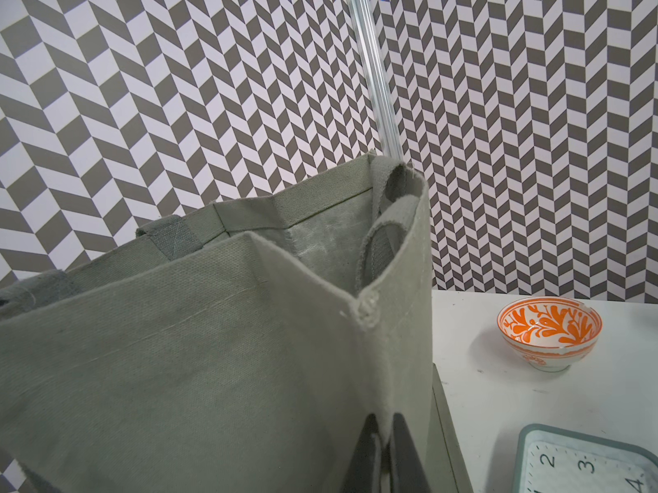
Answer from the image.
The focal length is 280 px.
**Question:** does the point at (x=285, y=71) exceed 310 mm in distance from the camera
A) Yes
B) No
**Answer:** A

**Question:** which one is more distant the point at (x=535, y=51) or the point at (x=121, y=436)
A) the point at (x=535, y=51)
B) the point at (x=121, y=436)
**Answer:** A

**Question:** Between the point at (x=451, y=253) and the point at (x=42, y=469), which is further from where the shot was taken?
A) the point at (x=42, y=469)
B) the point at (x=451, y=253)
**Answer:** B

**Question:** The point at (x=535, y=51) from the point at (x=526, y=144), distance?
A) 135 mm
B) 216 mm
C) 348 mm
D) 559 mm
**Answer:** A

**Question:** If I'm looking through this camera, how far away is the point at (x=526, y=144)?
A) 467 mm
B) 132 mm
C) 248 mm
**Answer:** A

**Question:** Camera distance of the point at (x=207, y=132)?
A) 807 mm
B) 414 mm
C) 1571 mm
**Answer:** B

